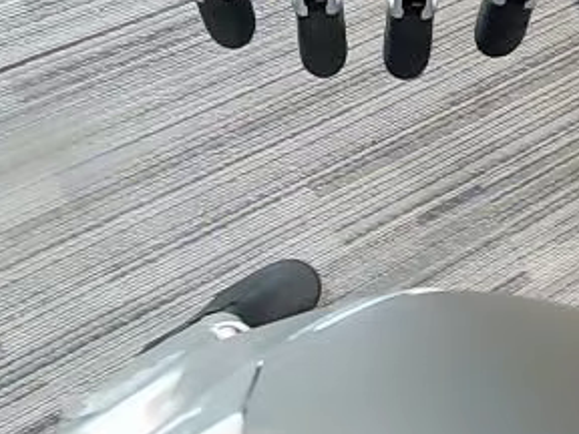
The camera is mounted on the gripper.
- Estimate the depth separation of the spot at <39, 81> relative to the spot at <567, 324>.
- 51.5 centimetres.
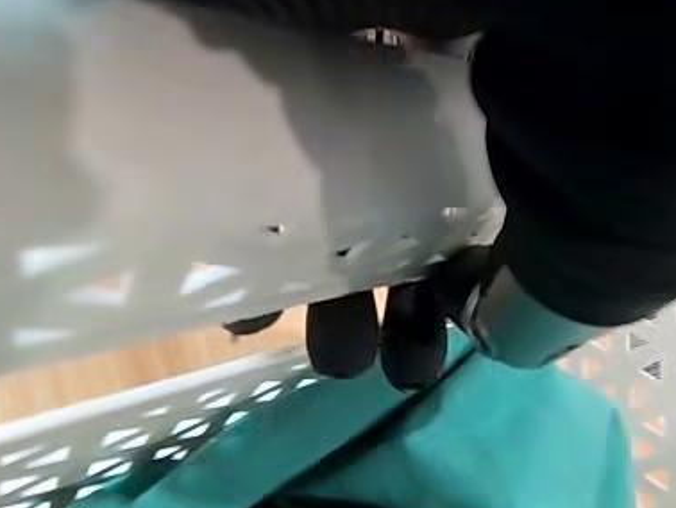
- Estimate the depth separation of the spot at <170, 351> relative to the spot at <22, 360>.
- 5.4 centimetres.
